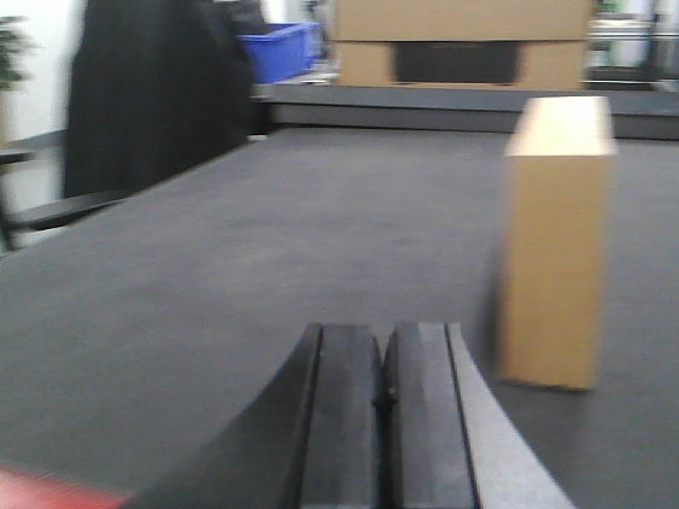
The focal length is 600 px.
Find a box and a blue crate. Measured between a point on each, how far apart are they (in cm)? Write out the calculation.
Box: pixel (504, 25), depth ≈ 106.8 cm
Blue crate: pixel (282, 53), depth ≈ 189.2 cm
Difference across the image ≈ 53.6 cm
Depth difference = 189.2 − 106.8 = 82.4 cm
Distance = √(difference across the image² + depth difference²) = √(53.6² + 82.4²) = 98.3 cm
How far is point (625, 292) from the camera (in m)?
0.51
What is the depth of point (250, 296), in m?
0.51
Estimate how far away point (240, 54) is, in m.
1.40
